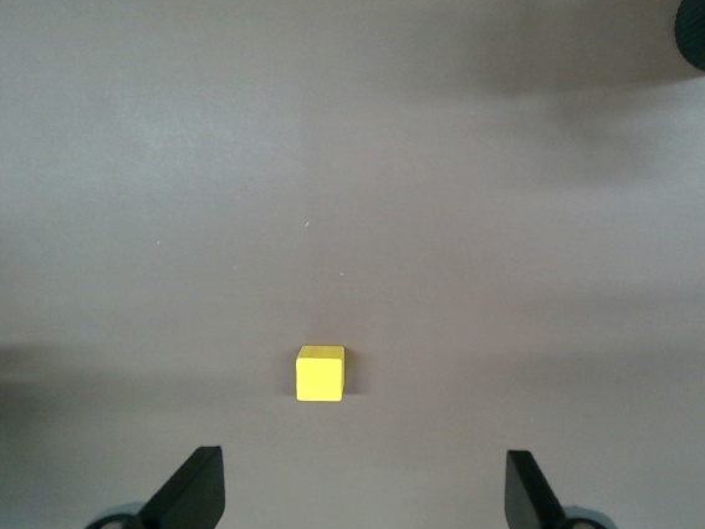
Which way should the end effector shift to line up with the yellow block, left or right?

Left

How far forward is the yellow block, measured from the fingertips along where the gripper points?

About 35.8 centimetres

